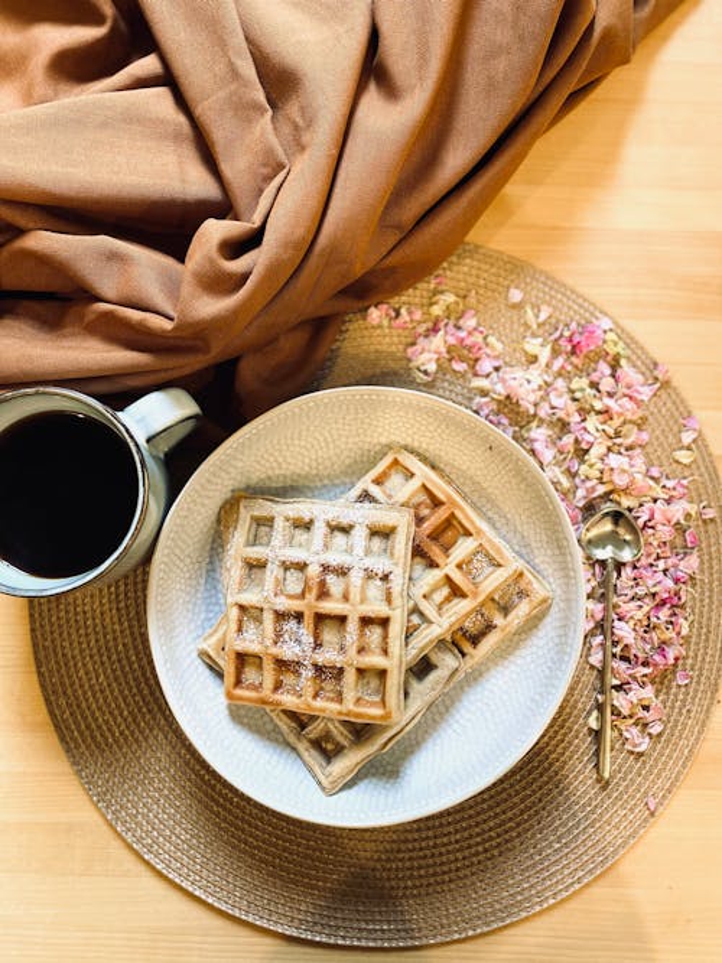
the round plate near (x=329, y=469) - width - 9.0 inches
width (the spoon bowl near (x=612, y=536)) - 1.3 inches
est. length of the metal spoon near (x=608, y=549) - 5.8 inches
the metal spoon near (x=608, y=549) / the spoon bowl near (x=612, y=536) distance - 0.3 inches
